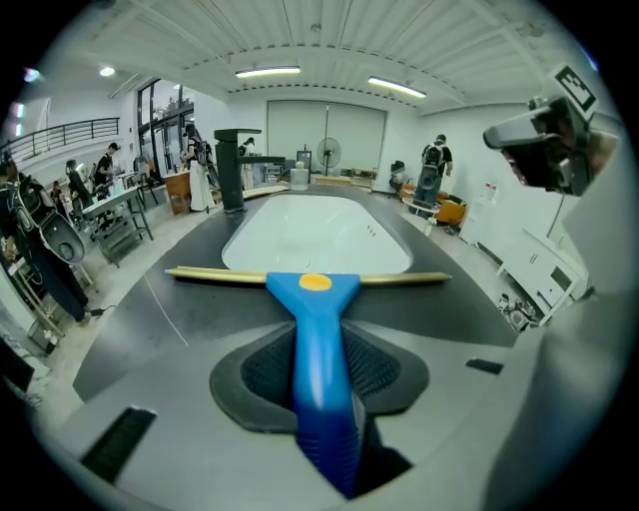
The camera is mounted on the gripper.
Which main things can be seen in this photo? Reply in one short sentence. There is a blue squeegee, a white sink in a dark countertop, a dark faucet, a standing fan, white cabinets and several people.
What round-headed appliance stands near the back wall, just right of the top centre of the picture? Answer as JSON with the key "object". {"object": "fan"}
If I'm looking through this camera, how far away is the spot at (402,259)? Round it. 0.2 m
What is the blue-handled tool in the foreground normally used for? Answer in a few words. Wiping water off smooth surfaces
Tell me the distance from the viewpoint to the spot at (289,149). Round it. 3.8 m
